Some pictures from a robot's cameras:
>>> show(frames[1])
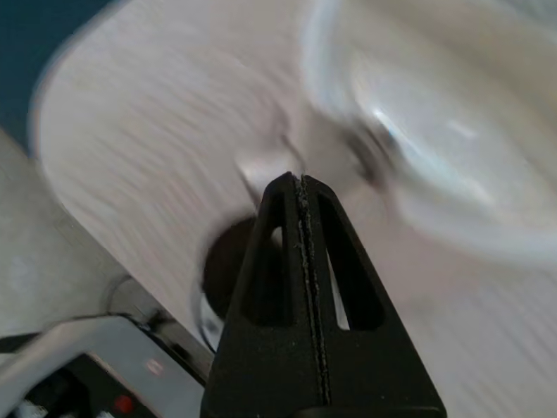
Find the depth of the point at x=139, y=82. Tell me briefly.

Depth: 0.489m.

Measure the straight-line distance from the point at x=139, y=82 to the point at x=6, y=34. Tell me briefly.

Straight line: 0.552m.

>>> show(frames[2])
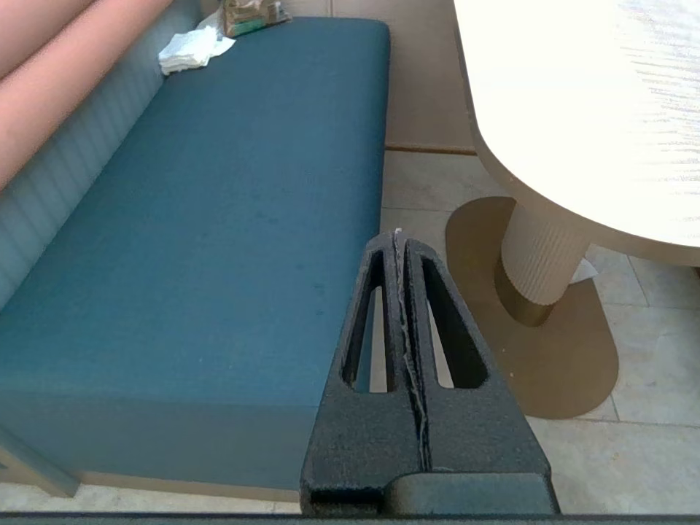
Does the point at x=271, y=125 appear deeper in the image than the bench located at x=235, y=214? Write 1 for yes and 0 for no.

1

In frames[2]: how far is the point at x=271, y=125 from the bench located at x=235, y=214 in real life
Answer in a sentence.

That's roughly 0.275m.

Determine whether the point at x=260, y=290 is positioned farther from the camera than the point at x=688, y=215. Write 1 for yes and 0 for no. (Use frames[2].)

1

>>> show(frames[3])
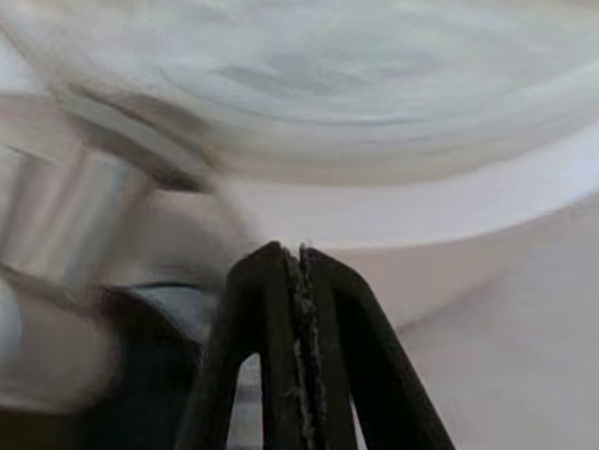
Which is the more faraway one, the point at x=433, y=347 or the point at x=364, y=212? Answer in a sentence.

The point at x=433, y=347 is further.

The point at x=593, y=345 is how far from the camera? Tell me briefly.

0.407m, roughly.

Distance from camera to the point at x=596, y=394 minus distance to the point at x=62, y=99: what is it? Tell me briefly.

0.234m, approximately.

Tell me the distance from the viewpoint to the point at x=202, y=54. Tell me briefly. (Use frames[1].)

About 0.504m from the camera.

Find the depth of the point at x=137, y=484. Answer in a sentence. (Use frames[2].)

It's about 0.875m away.

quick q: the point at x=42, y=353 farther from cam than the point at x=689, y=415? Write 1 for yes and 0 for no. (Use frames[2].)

0

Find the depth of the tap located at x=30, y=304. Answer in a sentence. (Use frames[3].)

I'd say 0.164m.

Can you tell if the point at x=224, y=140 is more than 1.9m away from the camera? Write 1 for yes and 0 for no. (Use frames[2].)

0

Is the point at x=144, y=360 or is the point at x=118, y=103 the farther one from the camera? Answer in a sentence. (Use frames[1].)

The point at x=144, y=360 is deeper.

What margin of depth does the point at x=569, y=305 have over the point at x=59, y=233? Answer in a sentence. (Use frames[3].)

It's 0.231m farther away.

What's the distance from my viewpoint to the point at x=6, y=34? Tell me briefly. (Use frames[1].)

Approximately 0.844m.

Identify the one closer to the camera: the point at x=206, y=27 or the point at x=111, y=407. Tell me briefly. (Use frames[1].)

The point at x=206, y=27.

